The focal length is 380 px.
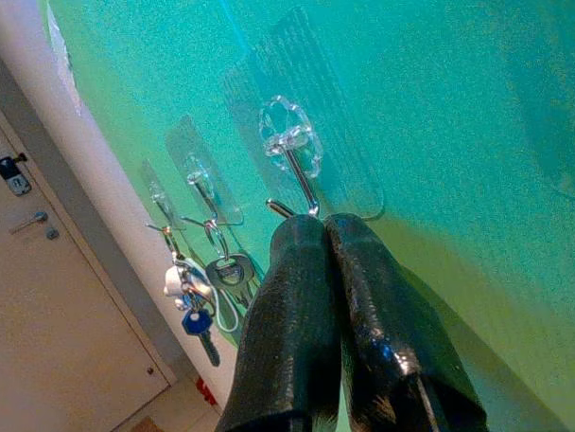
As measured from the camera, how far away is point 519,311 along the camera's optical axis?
0.083m

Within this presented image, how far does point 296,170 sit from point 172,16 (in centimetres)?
7.1

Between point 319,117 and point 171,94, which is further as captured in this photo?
point 171,94

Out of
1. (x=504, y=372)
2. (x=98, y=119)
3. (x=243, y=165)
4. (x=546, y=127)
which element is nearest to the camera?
(x=546, y=127)

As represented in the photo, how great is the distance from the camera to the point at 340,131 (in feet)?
0.316

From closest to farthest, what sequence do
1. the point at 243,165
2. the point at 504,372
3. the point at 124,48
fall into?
1. the point at 504,372
2. the point at 243,165
3. the point at 124,48

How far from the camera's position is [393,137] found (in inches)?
3.34

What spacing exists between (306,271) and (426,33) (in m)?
0.049

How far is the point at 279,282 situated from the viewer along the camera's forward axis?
0.070 meters

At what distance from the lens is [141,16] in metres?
0.150

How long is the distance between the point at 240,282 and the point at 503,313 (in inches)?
5.01

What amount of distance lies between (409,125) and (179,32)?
93 millimetres

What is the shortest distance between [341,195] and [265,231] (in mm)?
57

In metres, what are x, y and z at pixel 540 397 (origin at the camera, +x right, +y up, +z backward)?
(0.060, -0.043, -0.090)

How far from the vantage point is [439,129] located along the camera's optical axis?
0.249ft

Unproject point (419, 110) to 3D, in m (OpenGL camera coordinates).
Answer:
(0.027, 0.021, -0.077)

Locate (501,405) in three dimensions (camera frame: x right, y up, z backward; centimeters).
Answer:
(5.6, -5.0, -10.1)

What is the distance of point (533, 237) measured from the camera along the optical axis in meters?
0.073

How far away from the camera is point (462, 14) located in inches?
2.47

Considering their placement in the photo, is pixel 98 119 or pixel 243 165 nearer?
pixel 243 165

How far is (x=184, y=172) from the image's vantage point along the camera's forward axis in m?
0.200

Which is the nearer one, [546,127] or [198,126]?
[546,127]
